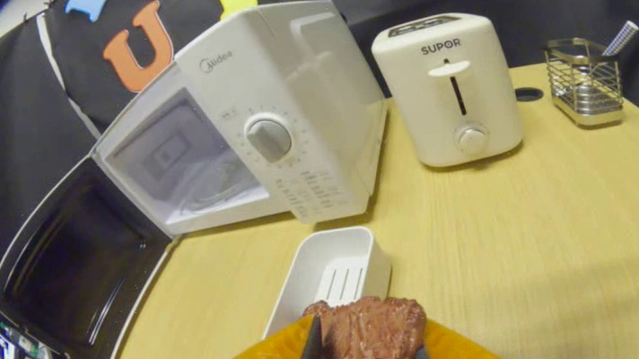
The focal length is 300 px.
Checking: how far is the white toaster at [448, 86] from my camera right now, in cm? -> 22.2cm.
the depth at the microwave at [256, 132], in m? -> 0.228m.
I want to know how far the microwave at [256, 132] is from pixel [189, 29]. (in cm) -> 69.9cm.
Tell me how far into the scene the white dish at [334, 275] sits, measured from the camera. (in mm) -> 232mm.
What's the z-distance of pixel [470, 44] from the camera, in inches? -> 7.7in.
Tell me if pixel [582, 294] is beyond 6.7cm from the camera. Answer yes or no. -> Yes.
